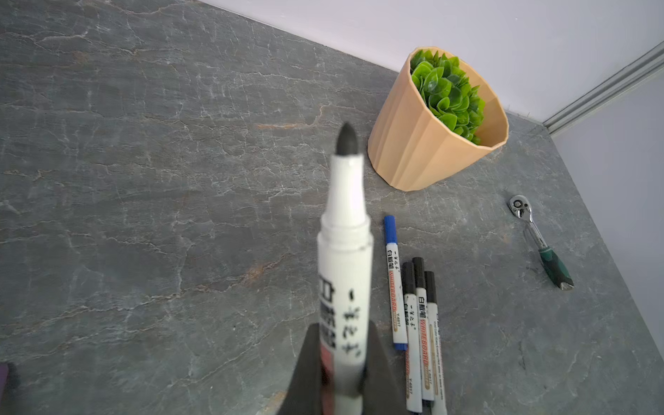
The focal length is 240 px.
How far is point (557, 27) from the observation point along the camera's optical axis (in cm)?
42.9

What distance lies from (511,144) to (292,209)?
1.653ft

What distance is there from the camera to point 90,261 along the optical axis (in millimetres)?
194

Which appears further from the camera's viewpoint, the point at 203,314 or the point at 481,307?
the point at 481,307

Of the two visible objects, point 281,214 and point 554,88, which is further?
point 554,88

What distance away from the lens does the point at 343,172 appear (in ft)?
0.172

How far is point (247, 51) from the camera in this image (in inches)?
13.35

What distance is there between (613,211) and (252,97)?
2.435 feet

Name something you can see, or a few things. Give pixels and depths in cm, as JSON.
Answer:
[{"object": "plant pot", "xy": [425, 156], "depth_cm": 25.5}, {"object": "table", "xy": [139, 185], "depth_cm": 22.7}]

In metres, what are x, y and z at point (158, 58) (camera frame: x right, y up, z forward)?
(-0.207, 0.167, 0.286)

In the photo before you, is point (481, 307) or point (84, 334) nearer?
point (84, 334)

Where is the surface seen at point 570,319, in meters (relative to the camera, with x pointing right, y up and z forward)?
(0.361, -0.160, 0.358)

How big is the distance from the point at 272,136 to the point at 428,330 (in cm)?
27.6

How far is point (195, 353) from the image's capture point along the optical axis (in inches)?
7.68

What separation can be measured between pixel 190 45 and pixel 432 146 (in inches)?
12.79

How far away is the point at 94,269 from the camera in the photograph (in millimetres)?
194

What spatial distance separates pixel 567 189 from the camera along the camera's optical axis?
51.1cm

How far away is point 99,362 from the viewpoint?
175mm
